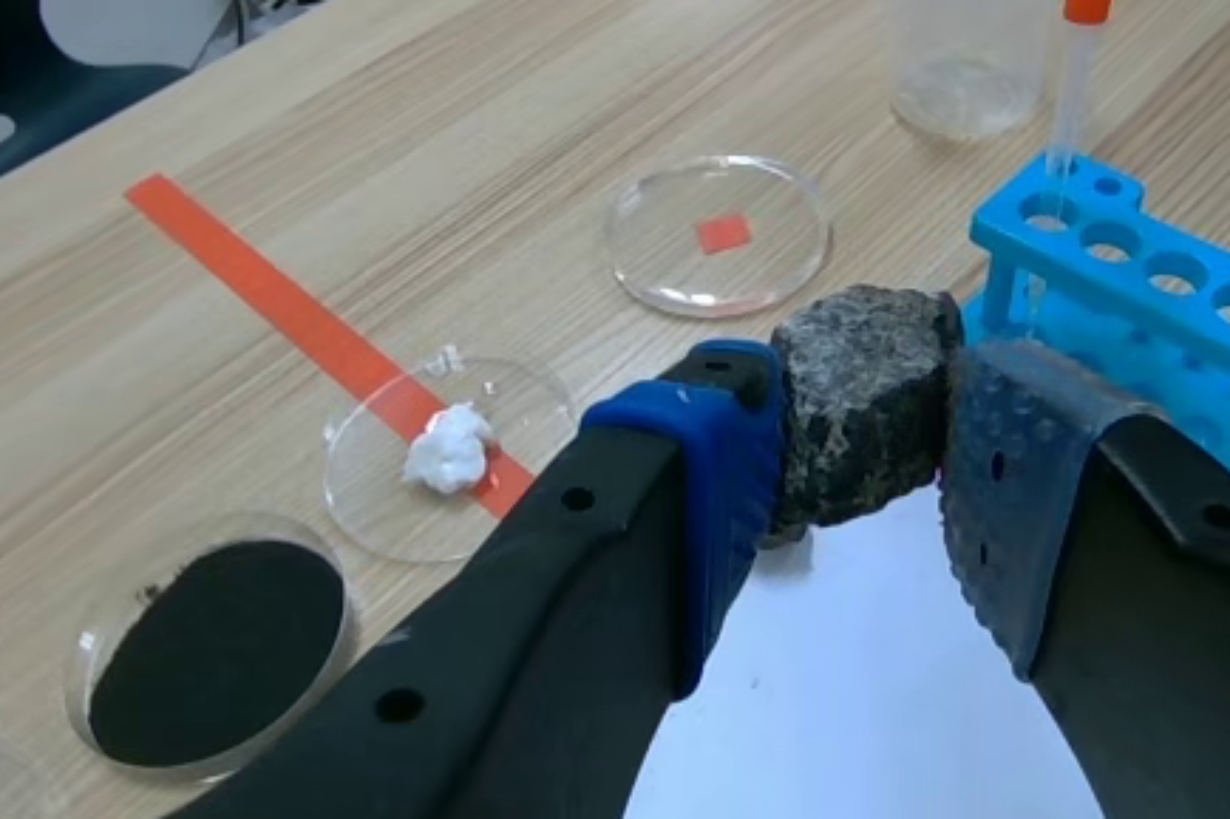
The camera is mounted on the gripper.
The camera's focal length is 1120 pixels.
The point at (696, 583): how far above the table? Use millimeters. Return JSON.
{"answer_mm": 208}
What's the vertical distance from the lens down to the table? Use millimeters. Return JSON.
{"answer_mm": 314}
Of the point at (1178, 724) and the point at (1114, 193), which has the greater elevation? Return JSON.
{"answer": "point at (1178, 724)"}
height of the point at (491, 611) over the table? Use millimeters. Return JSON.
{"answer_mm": 237}
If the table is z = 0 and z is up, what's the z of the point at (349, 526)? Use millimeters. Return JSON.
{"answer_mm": 0}
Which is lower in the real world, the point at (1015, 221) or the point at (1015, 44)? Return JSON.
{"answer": "point at (1015, 44)"}
